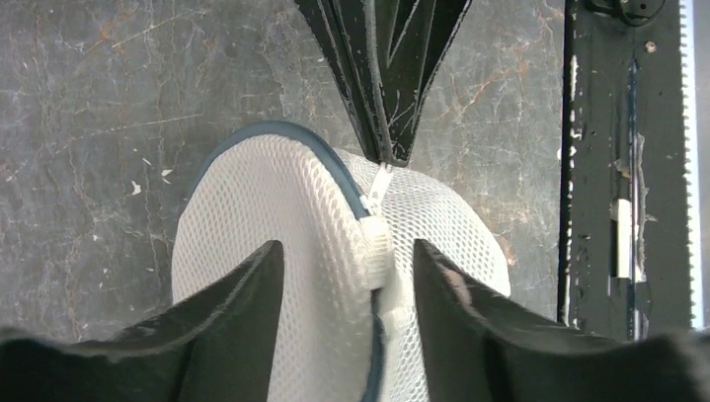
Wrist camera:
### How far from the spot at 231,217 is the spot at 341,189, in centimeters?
7.5

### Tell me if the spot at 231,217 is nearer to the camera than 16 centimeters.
Nope.

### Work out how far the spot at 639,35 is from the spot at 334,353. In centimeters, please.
44.6

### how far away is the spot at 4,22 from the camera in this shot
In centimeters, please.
33.7

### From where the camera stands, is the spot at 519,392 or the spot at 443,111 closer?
spot at 519,392

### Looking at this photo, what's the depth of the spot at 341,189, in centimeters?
15.1

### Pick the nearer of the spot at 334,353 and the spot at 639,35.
spot at 334,353

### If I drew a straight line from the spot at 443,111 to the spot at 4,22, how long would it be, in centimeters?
36.8

